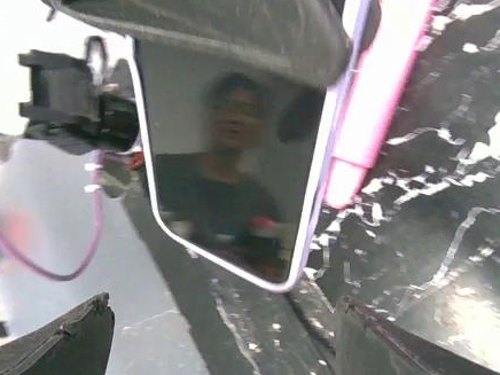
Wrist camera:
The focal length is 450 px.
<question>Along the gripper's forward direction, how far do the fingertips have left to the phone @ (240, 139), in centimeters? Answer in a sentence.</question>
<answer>The remaining forward travel before the fingers are even with the phone @ (240, 139) is 4.2 cm.</answer>
